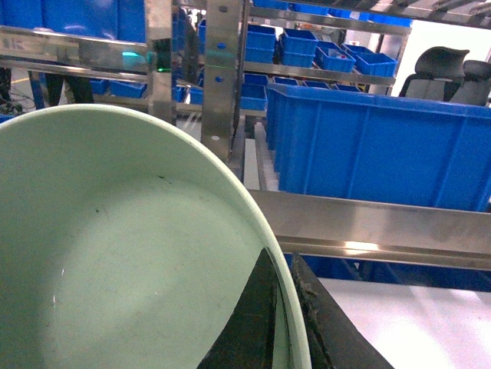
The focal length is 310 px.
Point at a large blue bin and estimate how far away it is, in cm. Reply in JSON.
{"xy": [376, 147], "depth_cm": 43.4}
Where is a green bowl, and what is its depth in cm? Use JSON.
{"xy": [116, 254], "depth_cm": 11.9}
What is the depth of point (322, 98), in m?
0.411
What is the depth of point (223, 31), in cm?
44.4
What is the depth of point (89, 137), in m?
0.092
